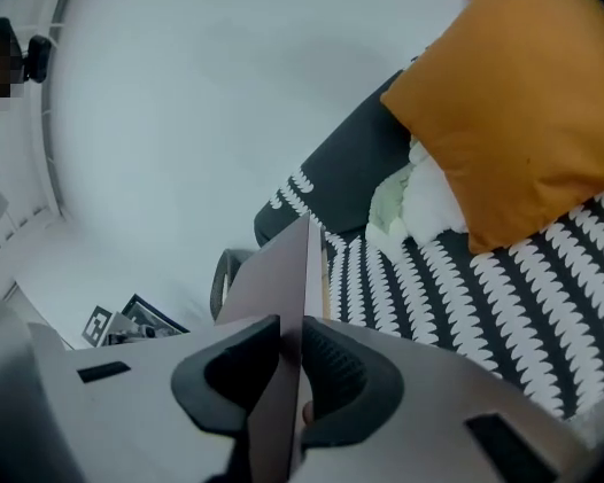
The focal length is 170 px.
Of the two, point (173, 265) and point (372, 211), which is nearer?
point (372, 211)

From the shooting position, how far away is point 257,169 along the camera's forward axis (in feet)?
1.995

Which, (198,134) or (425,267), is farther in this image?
(198,134)

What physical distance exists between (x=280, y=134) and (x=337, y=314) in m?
0.579

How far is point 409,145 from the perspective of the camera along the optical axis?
400 millimetres

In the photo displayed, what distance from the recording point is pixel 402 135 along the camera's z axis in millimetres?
396

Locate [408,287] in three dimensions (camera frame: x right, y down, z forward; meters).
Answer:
(0.215, 0.095, 0.321)

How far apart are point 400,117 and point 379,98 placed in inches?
6.61

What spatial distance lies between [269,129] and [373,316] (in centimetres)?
62.2

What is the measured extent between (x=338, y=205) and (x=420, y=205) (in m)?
0.258

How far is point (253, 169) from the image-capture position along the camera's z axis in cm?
61.0

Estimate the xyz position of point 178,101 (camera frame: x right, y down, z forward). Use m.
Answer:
(-0.471, -0.535, 0.451)

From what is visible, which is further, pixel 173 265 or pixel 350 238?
pixel 173 265

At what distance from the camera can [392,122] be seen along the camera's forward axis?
1.284 ft

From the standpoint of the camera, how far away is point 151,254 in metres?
1.048

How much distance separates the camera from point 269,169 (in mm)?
604

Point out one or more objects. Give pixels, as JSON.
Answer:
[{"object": "book", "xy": [285, 314]}]

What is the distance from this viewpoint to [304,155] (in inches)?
21.87
